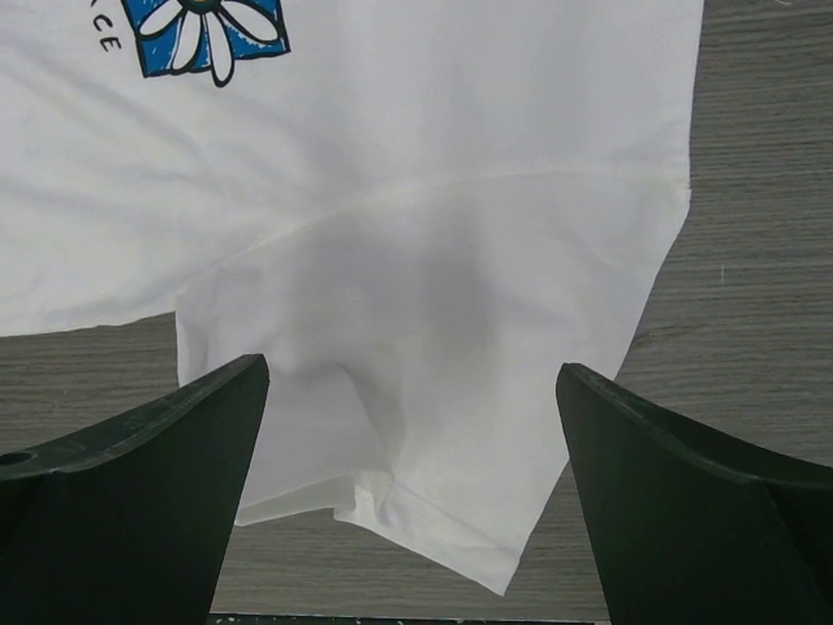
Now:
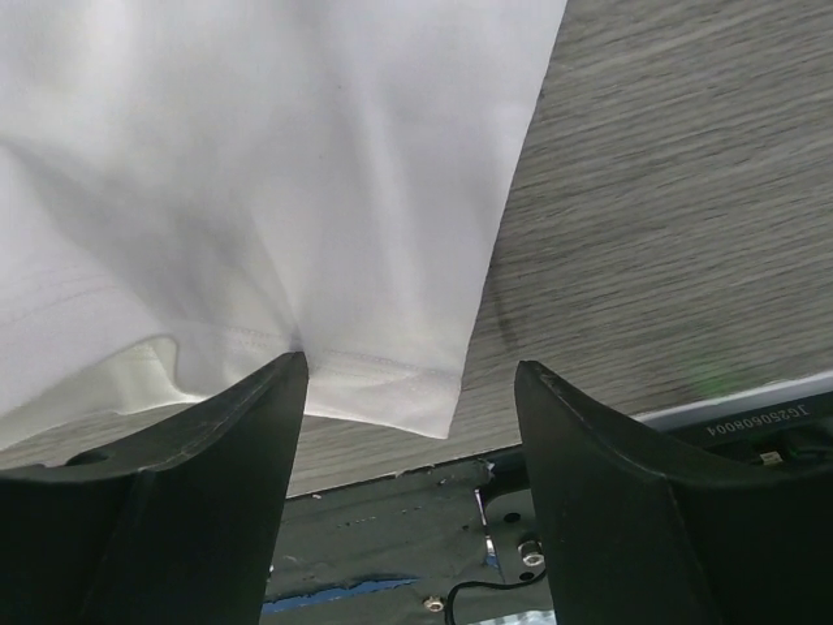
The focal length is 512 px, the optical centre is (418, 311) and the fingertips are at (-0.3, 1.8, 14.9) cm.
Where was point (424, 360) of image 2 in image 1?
[500, 538]
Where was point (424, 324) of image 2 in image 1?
[500, 512]
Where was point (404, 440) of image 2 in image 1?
[474, 594]
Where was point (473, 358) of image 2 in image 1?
[530, 546]
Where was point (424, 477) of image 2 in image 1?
out of view
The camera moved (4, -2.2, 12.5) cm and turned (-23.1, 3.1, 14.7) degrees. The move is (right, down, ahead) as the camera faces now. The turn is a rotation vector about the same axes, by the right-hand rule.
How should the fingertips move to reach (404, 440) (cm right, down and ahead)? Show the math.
In image 1: (474, 594)
Lens distortion: small
Without the rotation = (474, 594) rotated by (23.1, -3.1, -14.7) degrees = (478, 348)
Parallax in y = 348 - 440 = -92 px
Pixels from centre = 348 - 311 = 37 px
Depth = (focal length * move down - pixels from centre * move ahead) / parallax = (512 * (-2.2) - 37 * 12.5) / (-92) = (-1126.4 - 462.5) / (-92) = -1588.9 / (-92) = 17.3 cm
Right of the camera = (x - centre x) * depth / focal length = (404 - 418) * 17.3 / 512 = -0.5 cm
Down from the camera = (y - centre y) * depth / focal length = (440 - 311) * 17.3 / 512 = 4.4 cm
Offset = (right, down, depth) - fingertips = (-0.5, 4.4, 17.3) - (-0.3, 1.8, 14.9) = (-0.2, 2.6, 2.4) cm
Between the fingers? no
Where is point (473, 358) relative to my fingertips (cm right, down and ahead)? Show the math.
In image 1: (530, 546)
Lens distortion: small
Without the rotation = (530, 546) rotated by (23.1, -3.1, -14.7) degrees = (519, 297)
Parallax in y = 297 - 358 = -61 px
Pixels from centre = 297 - 311 = -14 px
Depth = (focal length * move down - pixels from centre * move ahead) / parallax = (512 * (-2.2) - (-14) * 12.5) / (-61) = (-1126.4 - (-175)) / (-61) = -951.4 / (-61) = 15.6 cm
Right of the camera = (x - centre x) * depth / focal length = (473 - 418) * 15.6 / 512 = 1.7 cm
Down from the camera = (y - centre y) * depth / focal length = (358 - 311) * 15.6 / 512 = 1.4 cm
Offset = (right, down, depth) - fingertips = (1.7, 1.4, 15.6) - (-0.3, 1.8, 14.9) = (2.0, -0.4, 0.7) cm
Between the fingers? maybe
